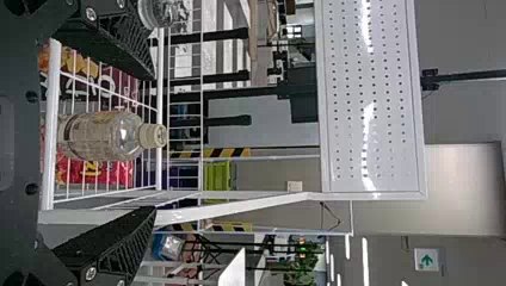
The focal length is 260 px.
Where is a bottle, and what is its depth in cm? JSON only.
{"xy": [100, 136], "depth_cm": 30.3}
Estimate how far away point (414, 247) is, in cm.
272.6
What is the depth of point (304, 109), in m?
1.506
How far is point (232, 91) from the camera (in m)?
1.492
